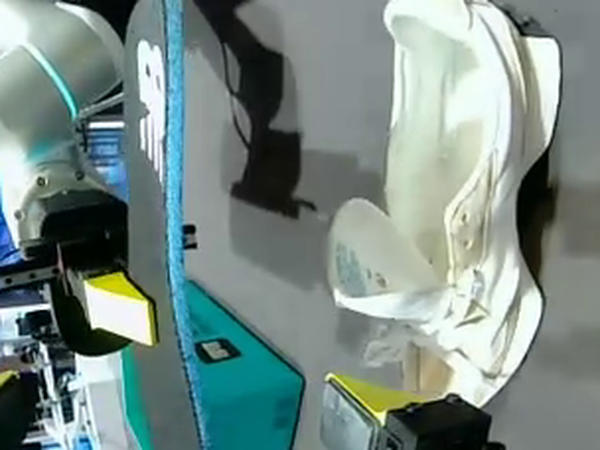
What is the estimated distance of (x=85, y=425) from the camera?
4483 mm

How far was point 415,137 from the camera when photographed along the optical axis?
238 millimetres

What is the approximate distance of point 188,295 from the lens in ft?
2.245

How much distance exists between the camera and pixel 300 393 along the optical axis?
0.495m

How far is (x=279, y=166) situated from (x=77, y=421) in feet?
17.999

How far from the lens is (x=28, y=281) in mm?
205

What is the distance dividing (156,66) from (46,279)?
158 mm

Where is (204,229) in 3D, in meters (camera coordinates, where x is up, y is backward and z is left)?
(-0.008, -0.692, 0.161)

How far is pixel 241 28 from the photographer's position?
0.537 metres

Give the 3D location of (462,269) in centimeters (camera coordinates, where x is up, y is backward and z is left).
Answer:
(-2.2, -20.5, -8.6)

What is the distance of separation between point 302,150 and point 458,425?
413mm

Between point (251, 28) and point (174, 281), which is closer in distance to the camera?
point (174, 281)

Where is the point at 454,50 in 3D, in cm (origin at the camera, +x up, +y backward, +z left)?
(8.9, -19.7, -8.6)

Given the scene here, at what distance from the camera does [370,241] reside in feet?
0.721

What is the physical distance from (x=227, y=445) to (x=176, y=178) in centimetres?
42.0

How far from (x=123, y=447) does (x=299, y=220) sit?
5445mm

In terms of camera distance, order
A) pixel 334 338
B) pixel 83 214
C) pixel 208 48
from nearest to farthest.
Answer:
pixel 83 214 → pixel 334 338 → pixel 208 48

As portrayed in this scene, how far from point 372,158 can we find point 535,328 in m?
0.212

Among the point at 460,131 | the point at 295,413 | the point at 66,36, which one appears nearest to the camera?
the point at 460,131

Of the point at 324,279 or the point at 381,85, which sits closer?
the point at 381,85

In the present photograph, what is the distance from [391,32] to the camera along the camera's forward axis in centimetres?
21.5

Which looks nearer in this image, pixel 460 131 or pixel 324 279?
pixel 460 131

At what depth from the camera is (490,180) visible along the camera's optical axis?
0.635 ft
